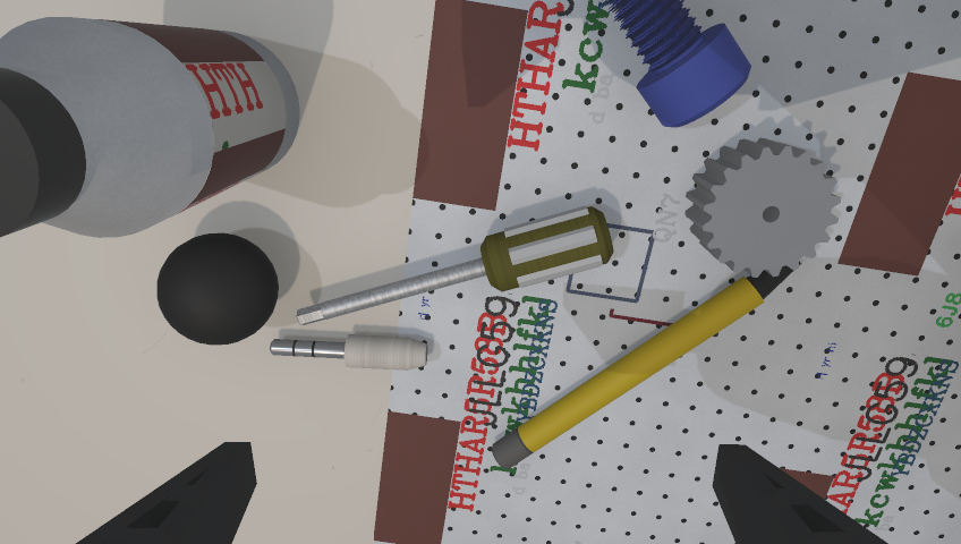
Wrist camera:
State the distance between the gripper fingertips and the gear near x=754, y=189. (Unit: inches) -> 6 inches
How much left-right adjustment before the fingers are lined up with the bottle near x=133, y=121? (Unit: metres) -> 0.07 metres left
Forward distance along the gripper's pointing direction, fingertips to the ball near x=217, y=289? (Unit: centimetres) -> 10 centimetres
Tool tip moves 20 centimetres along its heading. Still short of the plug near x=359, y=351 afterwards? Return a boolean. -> false
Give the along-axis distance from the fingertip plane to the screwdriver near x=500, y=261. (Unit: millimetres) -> 114 millimetres
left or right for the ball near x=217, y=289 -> left
